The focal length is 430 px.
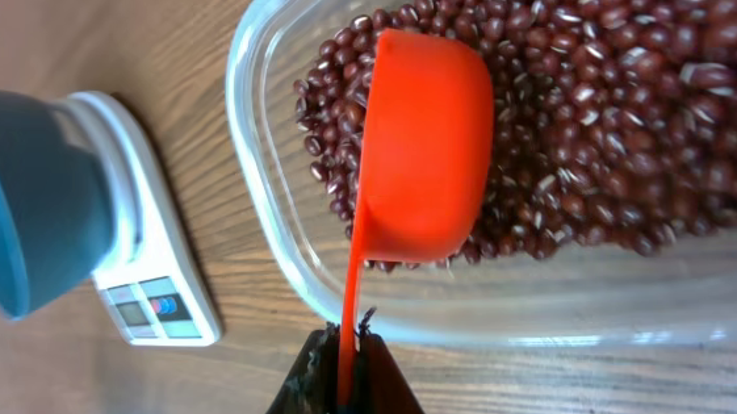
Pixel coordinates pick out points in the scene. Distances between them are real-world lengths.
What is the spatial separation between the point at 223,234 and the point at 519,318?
0.234 meters

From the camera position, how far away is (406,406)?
62 millimetres

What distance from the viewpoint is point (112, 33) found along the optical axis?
1.042ft

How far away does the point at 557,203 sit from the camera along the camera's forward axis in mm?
127

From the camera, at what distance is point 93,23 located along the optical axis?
329 millimetres

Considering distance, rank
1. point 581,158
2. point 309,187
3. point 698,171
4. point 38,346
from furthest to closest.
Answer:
point 38,346
point 309,187
point 581,158
point 698,171

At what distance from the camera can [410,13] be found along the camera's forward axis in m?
0.135

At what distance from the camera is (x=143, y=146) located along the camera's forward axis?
0.305 metres

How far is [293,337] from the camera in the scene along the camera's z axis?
0.921ft

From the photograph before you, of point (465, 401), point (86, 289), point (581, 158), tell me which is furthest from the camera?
point (86, 289)

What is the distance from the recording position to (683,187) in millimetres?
103

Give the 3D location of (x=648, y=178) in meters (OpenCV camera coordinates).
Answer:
(0.070, -0.007, 0.108)

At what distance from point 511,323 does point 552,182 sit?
44 millimetres

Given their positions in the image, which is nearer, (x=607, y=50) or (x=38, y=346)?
(x=607, y=50)

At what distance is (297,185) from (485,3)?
0.148m

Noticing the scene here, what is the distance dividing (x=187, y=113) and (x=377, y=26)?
0.196 m

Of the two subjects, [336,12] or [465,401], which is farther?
[465,401]

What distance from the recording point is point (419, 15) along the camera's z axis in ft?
0.445

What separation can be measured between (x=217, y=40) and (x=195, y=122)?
0.061 metres

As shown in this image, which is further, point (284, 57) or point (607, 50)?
point (284, 57)

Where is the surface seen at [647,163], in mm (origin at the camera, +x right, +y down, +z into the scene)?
(69, -11, 107)

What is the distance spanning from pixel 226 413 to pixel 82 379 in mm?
365

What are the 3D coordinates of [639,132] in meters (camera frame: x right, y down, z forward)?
(0.068, -0.019, 0.108)
